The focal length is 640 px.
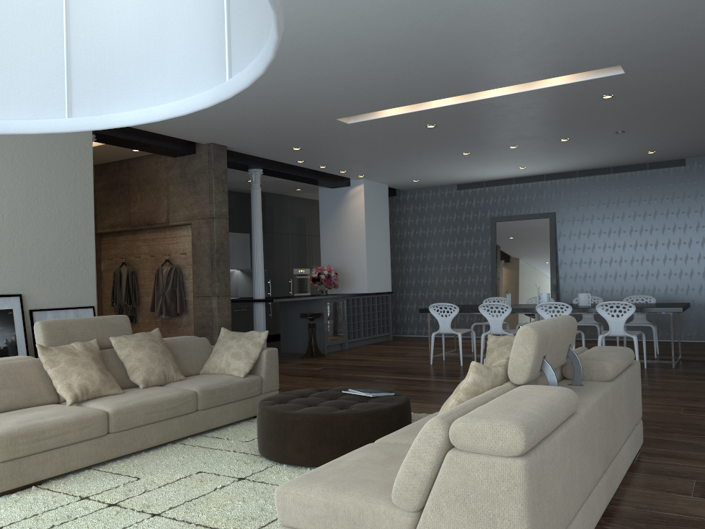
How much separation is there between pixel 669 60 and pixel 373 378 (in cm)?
447

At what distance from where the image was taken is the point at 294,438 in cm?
392

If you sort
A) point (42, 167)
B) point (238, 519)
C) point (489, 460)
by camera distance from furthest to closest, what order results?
point (42, 167) → point (238, 519) → point (489, 460)

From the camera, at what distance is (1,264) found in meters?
5.82

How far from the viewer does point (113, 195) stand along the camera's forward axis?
30.2 ft

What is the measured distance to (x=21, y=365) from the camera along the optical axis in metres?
4.32

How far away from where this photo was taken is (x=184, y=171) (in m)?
8.48

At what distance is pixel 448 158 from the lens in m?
9.80

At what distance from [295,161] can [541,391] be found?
7639 mm

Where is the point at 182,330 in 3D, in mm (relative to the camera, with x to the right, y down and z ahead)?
(-2293, 891, 8625)

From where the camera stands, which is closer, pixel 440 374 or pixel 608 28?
pixel 608 28

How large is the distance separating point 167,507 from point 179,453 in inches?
42.8

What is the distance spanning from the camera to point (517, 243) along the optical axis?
11.8 m

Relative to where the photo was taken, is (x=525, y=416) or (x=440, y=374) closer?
(x=525, y=416)

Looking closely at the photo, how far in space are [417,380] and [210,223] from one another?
3.30 meters

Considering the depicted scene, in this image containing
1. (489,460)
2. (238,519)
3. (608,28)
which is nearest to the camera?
(489,460)

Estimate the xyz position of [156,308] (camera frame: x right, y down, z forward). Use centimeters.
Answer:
(-267, 59, 869)

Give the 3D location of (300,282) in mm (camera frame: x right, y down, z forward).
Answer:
(-1111, 391, 13582)

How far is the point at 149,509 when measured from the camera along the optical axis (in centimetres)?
327

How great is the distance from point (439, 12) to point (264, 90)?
7.18 ft

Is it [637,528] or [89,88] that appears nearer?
[89,88]

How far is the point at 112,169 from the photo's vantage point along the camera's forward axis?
30.3ft

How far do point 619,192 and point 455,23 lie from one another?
7.45 m
